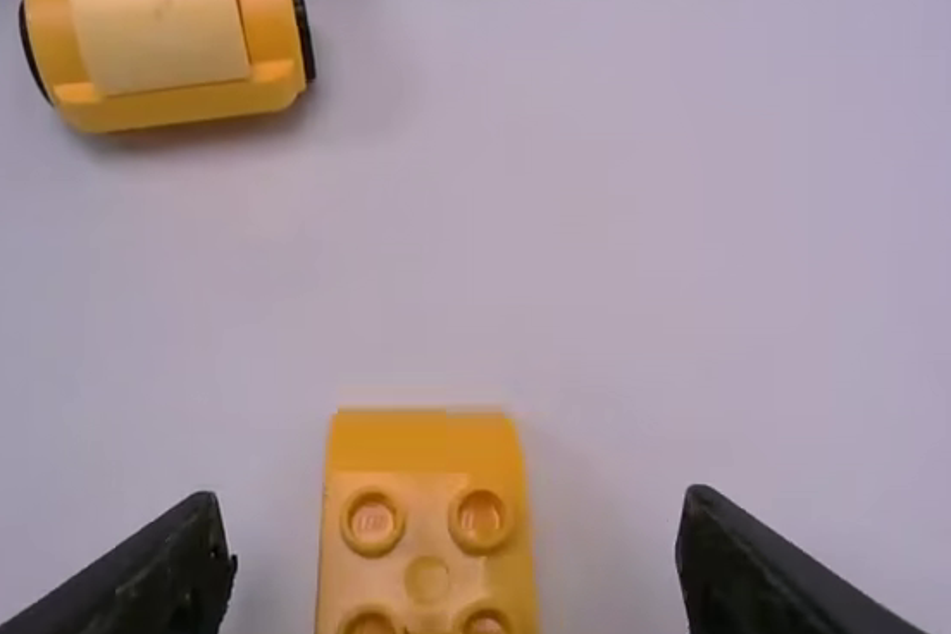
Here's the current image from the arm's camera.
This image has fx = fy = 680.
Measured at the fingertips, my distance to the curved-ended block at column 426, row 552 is 0.5 centimeters.
